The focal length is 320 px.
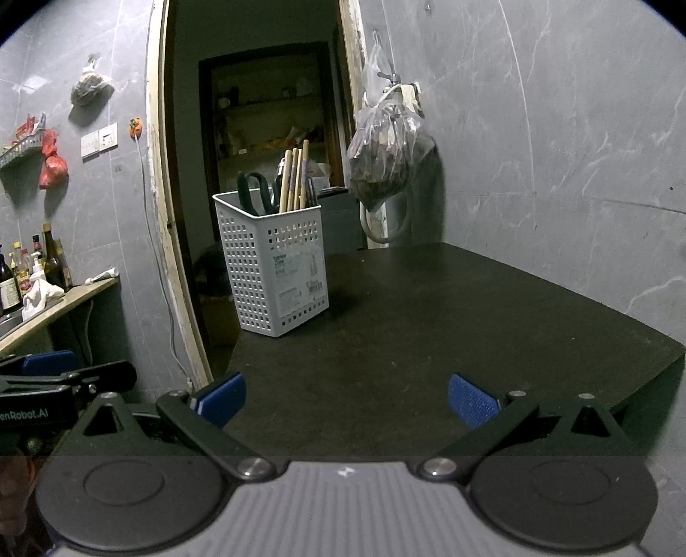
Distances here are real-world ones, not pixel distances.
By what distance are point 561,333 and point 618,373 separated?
9.0 centimetres

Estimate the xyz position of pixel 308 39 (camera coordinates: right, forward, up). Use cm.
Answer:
(-28.0, 167.7, 183.3)

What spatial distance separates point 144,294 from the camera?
0.952 m

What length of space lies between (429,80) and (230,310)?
1621 mm

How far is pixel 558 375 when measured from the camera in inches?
8.77

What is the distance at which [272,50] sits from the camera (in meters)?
1.693

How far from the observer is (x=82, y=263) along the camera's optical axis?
86.6 cm

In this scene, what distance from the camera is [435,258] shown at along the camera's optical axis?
2.129ft

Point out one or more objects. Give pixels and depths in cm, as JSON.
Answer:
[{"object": "basket", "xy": [275, 274], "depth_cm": 34.5}]

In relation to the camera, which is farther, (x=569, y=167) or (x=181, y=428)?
(x=569, y=167)

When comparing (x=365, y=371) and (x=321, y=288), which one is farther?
(x=321, y=288)

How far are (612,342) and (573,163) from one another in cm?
25.9

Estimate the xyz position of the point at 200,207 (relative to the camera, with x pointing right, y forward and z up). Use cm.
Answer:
(-101.1, 193.9, 63.0)

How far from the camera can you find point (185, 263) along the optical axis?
1.035 metres

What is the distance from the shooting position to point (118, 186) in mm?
822

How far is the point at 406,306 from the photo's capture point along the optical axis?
0.418 metres

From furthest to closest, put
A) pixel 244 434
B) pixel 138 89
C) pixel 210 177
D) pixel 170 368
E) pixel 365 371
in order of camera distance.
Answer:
1. pixel 210 177
2. pixel 170 368
3. pixel 138 89
4. pixel 365 371
5. pixel 244 434

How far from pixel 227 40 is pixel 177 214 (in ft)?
5.430
